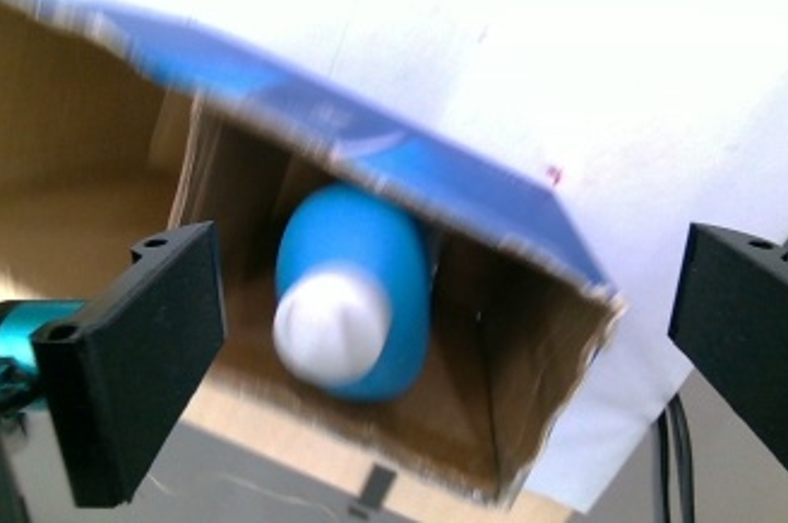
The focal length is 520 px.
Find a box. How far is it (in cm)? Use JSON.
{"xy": [109, 125], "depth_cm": 29.4}
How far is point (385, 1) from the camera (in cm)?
30.3
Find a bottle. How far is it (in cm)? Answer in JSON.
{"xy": [354, 277], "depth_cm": 14.8}
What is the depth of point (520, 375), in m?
0.23
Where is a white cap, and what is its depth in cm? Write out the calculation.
Position in the image: (332, 317)
Endpoints: (305, 377), (358, 272)
Size in pixels = sqrt((358 - 305)^2 + (377 - 272)^2) = 118 px
Physical size ≈ 3.4 cm
Distance from the camera = focal length * physical size / size in pixels = 520 * 3.4 / 118 = 15.0 cm
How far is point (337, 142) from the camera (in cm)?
17.8
